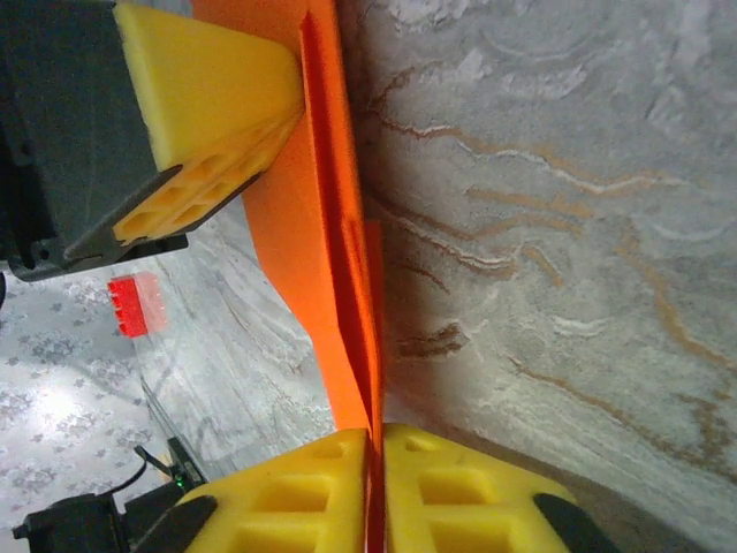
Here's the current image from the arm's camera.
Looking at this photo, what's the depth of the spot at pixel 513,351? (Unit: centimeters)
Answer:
8.1 cm
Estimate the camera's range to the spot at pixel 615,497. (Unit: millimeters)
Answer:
72 mm
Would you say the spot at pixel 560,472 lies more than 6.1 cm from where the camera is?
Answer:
Yes
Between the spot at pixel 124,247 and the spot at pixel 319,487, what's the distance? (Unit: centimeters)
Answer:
8.9 cm
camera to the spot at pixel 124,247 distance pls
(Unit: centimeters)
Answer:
12.3 cm
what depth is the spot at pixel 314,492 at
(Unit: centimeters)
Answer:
7.2 cm
